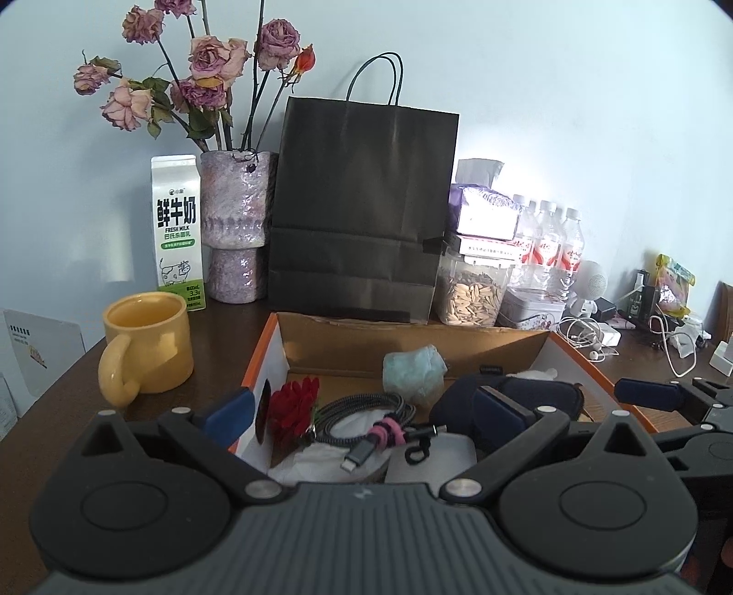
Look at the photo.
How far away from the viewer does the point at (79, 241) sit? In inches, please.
23
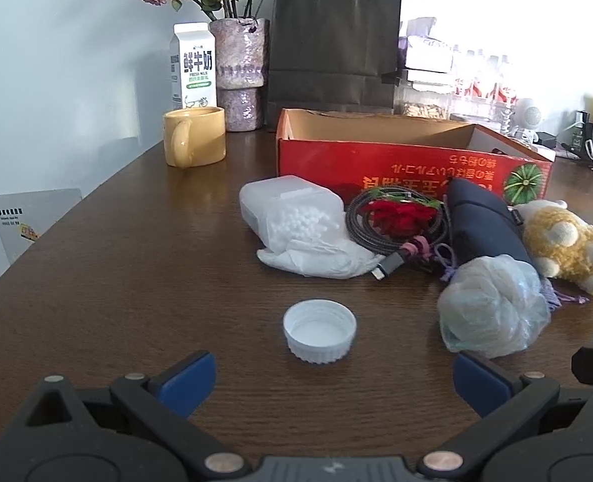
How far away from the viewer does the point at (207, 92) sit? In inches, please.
27
